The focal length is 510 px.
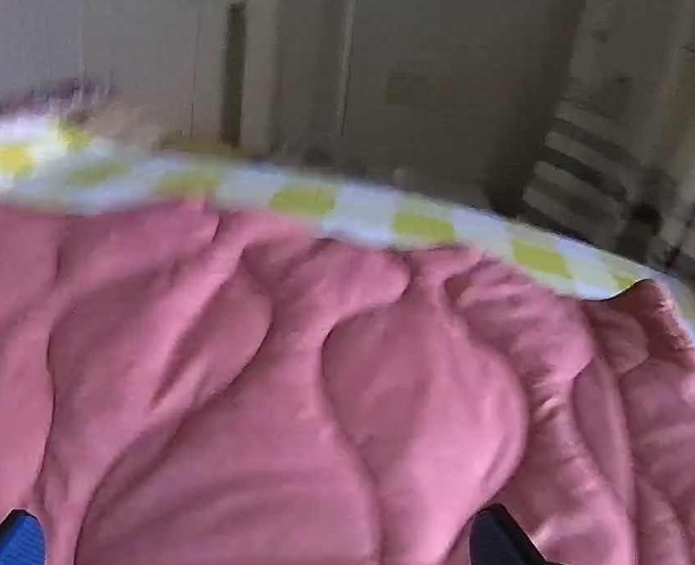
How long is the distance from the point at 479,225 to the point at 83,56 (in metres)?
1.221

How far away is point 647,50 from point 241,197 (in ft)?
2.567

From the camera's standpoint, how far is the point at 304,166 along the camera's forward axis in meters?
1.176

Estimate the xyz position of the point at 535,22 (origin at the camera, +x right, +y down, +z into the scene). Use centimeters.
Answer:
(46.1, -62.3, 104.9)

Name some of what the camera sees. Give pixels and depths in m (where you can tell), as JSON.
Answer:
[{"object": "large pink quilted garment", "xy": [255, 453]}, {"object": "white headboard", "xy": [58, 16], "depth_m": 1.136}, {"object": "yellow-and-white checked sheet", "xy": [421, 222], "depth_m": 0.485}]

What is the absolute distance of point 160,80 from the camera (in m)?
1.222

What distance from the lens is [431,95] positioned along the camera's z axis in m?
1.189

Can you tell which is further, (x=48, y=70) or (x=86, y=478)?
(x=48, y=70)

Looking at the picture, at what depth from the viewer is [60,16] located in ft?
3.724

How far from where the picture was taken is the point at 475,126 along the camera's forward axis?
47.46 inches

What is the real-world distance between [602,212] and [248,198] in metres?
0.685

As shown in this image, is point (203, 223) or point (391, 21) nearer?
point (203, 223)

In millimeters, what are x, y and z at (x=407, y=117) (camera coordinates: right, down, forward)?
(155, -407, 1223)

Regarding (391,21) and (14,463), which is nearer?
(14,463)

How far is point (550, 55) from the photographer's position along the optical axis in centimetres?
107.6

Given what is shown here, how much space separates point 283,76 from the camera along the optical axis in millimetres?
1205

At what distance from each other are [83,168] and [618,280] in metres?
0.581

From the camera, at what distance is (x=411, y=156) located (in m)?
1.264
